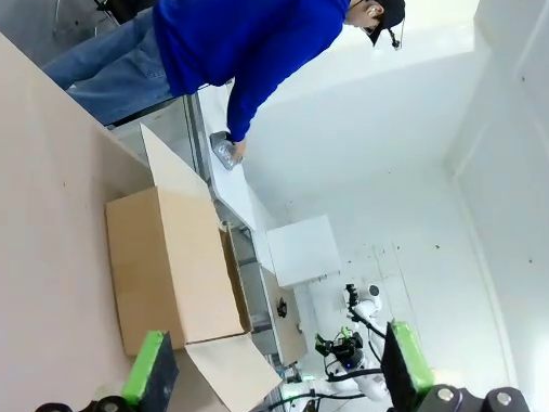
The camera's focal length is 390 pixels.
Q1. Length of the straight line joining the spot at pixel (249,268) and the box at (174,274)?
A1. Around 266.6 centimetres

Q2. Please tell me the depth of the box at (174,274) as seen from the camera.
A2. Around 55.2 centimetres

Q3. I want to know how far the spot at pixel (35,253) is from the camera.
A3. Around 40.9 centimetres

